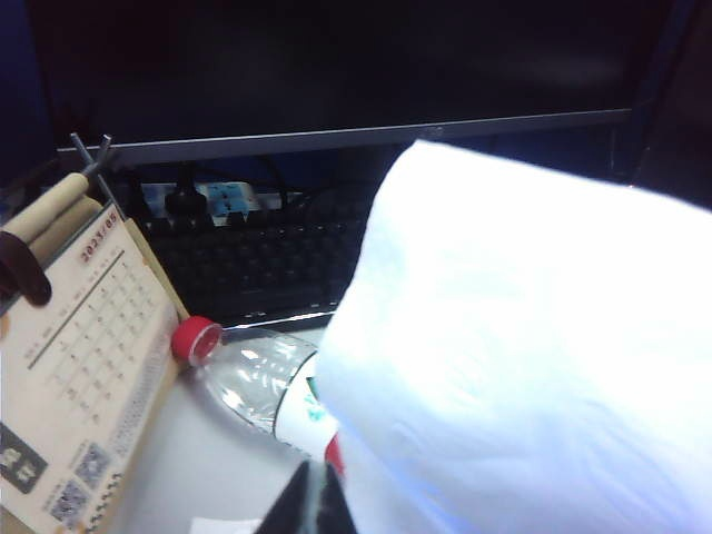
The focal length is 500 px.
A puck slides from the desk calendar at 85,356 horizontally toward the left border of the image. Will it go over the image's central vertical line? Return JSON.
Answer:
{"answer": "no"}
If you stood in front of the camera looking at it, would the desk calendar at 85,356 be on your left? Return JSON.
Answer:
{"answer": "no"}
